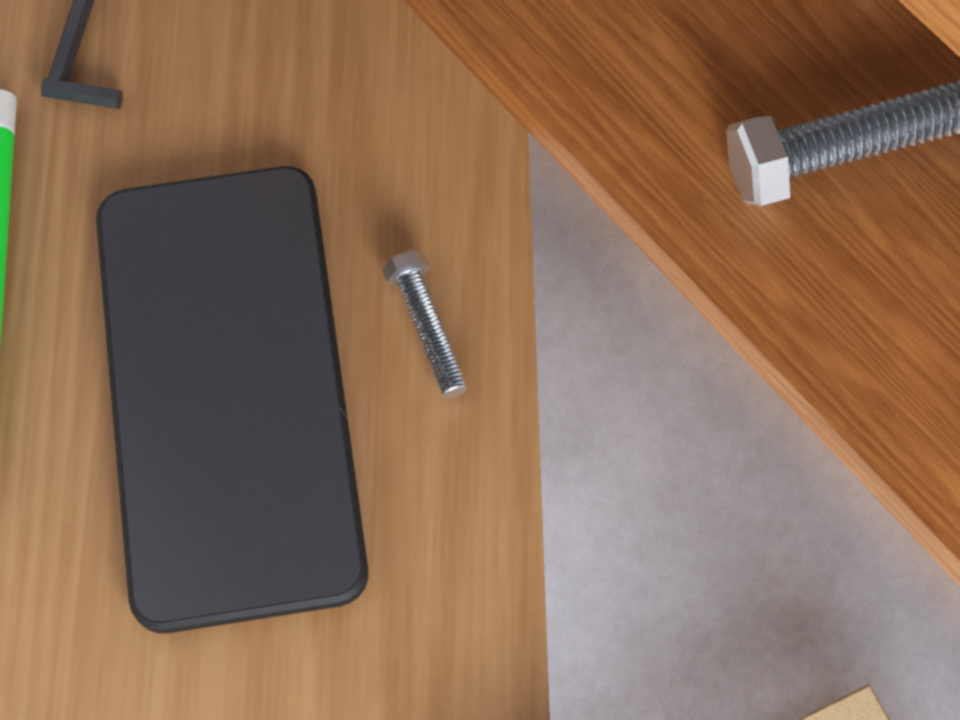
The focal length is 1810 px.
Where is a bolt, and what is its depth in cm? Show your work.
Position in the image: (425, 318)
Endpoints: (400, 253), (456, 395)
Size in the image = √((456 − 400)² + (395 − 253)²) = 153 px
Actual size ≈ 4.8 cm
Depth = focal length × actual size / size in the image = 1810 × 4.8 / 153 = 56.8 cm
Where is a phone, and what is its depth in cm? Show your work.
Position in the image: (228, 402)
Endpoints: (113, 415), (342, 383)
Size in the image = √((342 − 113)² + (415 − 383)²) = 231 px
Actual size ≈ 6.8 cm
Depth = focal length × actual size / size in the image = 1810 × 6.8 / 231 = 53.3 cm
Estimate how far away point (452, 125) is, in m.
0.58
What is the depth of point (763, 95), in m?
0.57
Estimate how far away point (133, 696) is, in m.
0.51
